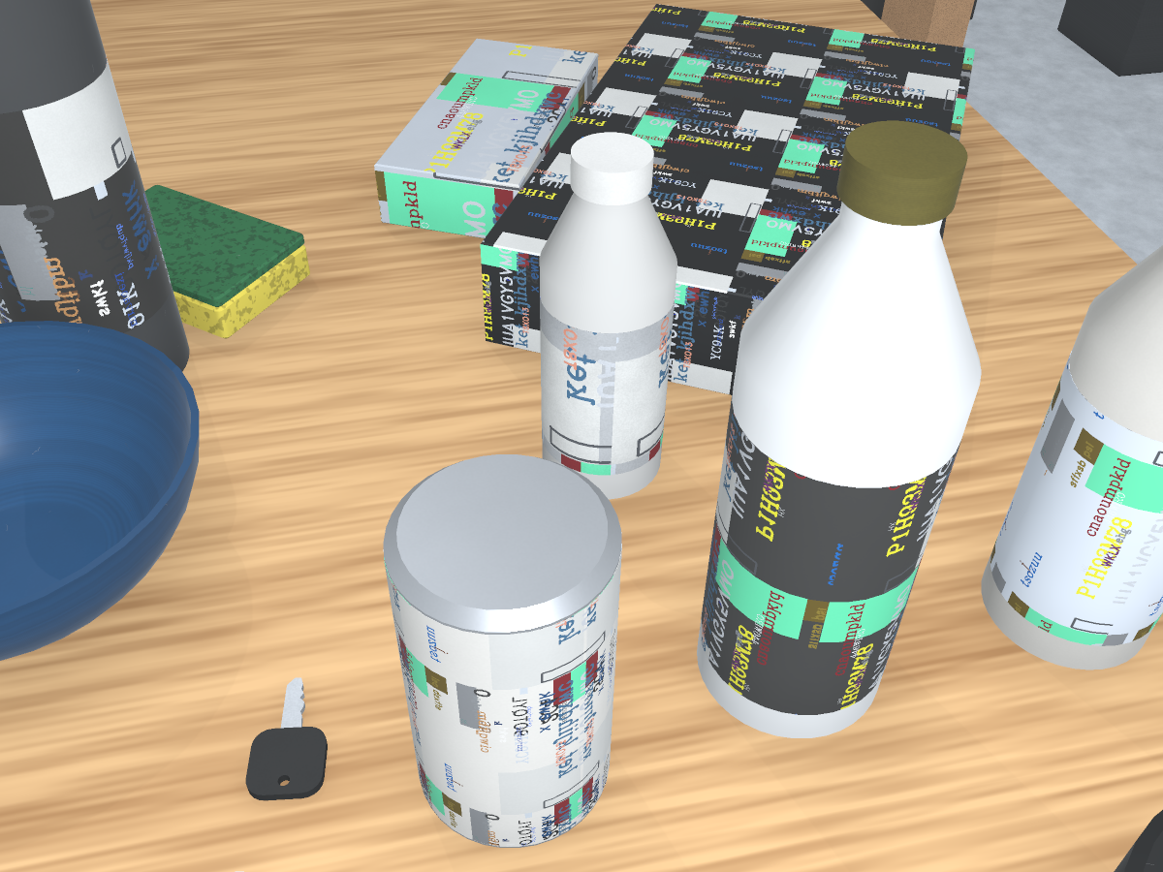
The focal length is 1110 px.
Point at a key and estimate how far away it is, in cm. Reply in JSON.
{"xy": [288, 754], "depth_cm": 38.6}
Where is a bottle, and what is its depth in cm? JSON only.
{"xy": [607, 319], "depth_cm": 41.8}
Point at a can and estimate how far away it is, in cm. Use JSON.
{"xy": [507, 642], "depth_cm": 28.7}
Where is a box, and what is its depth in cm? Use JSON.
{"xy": [482, 136], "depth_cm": 64.5}
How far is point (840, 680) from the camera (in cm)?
37.5
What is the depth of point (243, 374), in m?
0.543
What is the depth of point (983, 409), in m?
0.531
